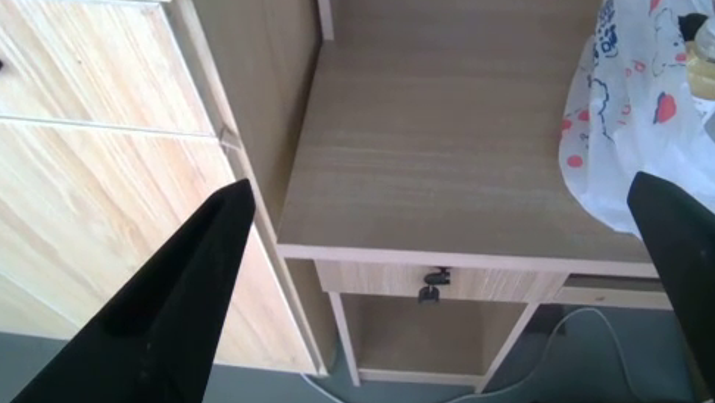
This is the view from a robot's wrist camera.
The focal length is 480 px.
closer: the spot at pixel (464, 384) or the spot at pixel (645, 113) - The spot at pixel (645, 113).
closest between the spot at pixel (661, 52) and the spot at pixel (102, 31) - The spot at pixel (102, 31).
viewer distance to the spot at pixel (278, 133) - 54.7 cm.
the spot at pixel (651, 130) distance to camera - 42.0 cm.
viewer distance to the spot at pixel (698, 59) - 40.8 cm.
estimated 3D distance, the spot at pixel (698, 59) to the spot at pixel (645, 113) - 6.0 cm.
